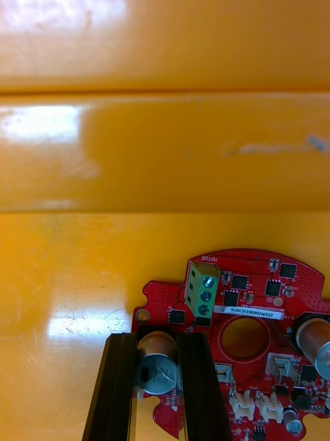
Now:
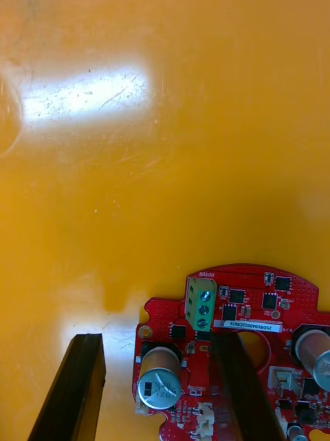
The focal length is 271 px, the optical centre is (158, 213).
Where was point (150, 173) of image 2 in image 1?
hidden
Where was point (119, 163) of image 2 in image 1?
hidden
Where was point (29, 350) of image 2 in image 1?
out of view
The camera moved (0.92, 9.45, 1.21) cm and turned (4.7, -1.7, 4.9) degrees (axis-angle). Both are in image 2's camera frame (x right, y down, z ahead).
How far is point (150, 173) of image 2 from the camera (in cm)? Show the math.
Same point in image 1: hidden, so can't triangulate
Depth by eye ≈ 10.5 cm
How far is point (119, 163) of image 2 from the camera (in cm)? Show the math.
Same point in image 1: hidden, so can't triangulate
Depth by eye ≈ 10.4 cm
